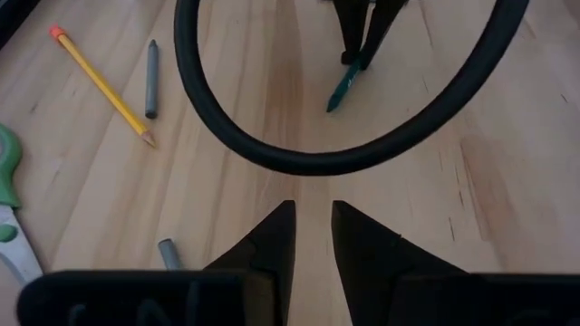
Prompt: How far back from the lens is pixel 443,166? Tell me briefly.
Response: I'd estimate 19.4 cm.

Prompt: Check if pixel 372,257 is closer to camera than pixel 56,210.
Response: yes

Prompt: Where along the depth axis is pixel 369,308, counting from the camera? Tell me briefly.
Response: Pixel 369,308 sits about 7.1 cm away.

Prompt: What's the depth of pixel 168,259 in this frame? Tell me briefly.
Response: Estimated at 16.2 cm.

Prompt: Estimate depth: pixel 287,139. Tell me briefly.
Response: Looks like 20.7 cm.

